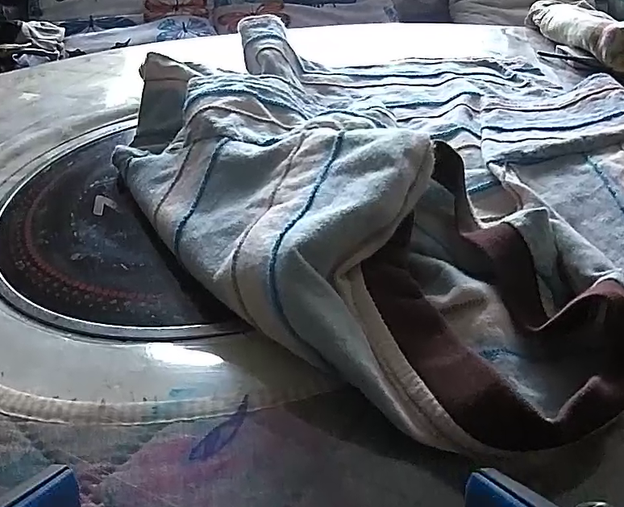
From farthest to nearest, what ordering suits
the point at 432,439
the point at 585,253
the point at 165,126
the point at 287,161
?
the point at 165,126
the point at 287,161
the point at 585,253
the point at 432,439

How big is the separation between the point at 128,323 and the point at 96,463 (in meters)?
0.07

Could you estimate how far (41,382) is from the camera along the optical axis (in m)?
0.20

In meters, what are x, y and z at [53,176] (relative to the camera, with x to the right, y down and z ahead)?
(-0.159, -0.051, 0.346)

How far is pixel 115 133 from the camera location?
0.40 meters

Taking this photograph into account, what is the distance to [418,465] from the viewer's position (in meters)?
0.17

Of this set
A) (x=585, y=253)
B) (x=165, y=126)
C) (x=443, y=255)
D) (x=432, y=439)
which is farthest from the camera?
(x=165, y=126)

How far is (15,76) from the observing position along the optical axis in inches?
21.46

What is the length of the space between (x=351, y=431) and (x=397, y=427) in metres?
0.01

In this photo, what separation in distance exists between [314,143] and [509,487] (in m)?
0.18

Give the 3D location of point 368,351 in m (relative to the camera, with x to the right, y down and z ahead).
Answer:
(0.017, 0.030, 0.183)

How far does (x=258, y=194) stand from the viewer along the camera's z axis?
0.26 m

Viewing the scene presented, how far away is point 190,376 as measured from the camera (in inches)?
7.99

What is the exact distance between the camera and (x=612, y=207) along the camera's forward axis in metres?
0.25

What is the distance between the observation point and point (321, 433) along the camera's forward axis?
0.18m

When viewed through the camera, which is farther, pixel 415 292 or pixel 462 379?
pixel 415 292

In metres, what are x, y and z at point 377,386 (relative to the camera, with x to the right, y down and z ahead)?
(0.020, 0.040, 0.177)

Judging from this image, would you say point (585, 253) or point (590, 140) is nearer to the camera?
point (585, 253)

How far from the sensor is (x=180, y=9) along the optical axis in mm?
1763

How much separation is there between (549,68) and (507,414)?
0.46 metres

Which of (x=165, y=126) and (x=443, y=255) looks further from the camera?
(x=165, y=126)

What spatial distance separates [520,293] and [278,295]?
90 mm

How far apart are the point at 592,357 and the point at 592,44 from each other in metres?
0.46
